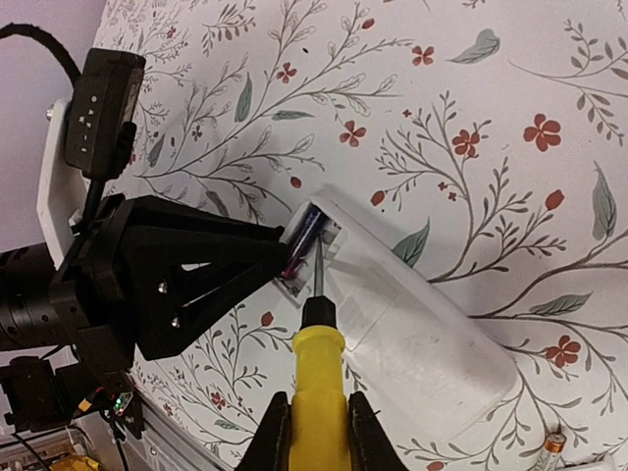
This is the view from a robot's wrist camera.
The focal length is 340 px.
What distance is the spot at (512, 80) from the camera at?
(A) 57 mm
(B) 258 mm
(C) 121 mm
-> C
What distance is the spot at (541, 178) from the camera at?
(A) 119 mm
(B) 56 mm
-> A
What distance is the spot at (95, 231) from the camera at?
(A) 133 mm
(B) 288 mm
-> A
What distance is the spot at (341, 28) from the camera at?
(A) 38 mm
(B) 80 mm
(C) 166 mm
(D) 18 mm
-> C
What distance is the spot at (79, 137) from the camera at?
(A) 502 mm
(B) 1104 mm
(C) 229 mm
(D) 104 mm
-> D
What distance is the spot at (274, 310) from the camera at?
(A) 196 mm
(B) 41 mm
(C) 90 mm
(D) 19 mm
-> A
